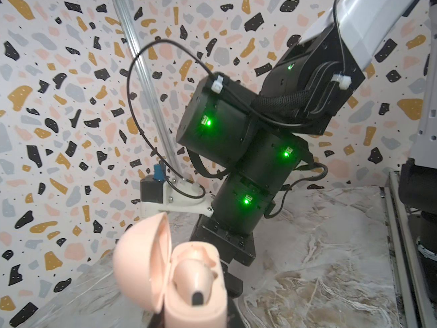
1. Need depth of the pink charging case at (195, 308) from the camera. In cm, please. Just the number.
6.4
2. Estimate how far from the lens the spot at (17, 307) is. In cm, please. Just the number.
48.1
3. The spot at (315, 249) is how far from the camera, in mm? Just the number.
468
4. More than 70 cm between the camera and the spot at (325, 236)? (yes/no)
no
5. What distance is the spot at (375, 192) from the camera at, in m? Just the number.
0.605
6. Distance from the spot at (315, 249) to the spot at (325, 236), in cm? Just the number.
4.4
